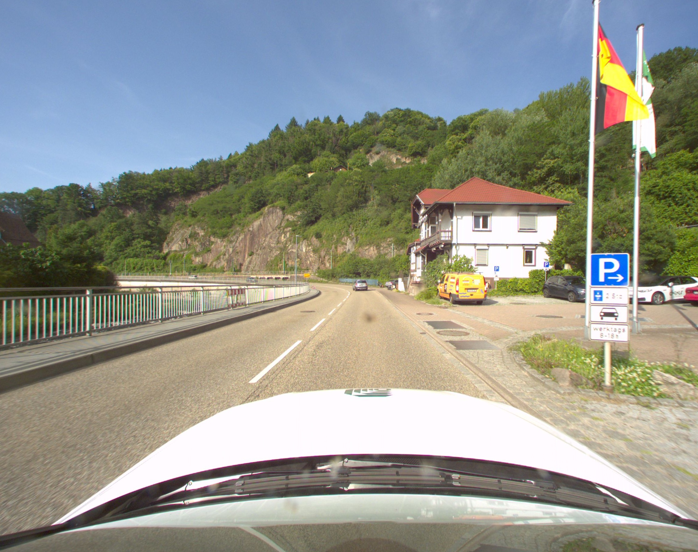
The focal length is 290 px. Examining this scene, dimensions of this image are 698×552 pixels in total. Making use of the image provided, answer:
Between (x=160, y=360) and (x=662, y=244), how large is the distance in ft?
84.1

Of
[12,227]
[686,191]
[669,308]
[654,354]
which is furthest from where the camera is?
[12,227]

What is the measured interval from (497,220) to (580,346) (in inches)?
773

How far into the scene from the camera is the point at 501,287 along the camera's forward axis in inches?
837

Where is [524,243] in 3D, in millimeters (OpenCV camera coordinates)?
(14634, -2608, 22901)

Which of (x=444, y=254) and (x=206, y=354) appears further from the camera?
(x=444, y=254)

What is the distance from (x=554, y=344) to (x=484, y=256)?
1944cm

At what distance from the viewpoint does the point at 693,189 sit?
20068 millimetres

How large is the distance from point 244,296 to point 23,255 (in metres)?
44.6

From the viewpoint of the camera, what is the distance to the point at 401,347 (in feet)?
21.6

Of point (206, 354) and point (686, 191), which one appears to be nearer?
point (206, 354)

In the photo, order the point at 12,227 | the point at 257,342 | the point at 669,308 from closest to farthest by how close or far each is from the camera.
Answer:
1. the point at 257,342
2. the point at 669,308
3. the point at 12,227

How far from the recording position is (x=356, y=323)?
10895 mm

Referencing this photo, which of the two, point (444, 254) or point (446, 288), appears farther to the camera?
point (444, 254)

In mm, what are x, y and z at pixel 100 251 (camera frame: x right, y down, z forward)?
(-42262, -4063, 51324)

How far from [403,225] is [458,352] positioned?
76.3 meters

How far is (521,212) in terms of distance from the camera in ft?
74.7

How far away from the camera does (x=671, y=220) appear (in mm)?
20438

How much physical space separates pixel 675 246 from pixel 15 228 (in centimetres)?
9173

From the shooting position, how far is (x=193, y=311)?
11.6m

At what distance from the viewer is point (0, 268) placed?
38643 mm

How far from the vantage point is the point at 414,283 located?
2776 centimetres

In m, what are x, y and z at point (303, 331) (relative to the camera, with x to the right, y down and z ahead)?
(-1.46, 1.79, 9.47)
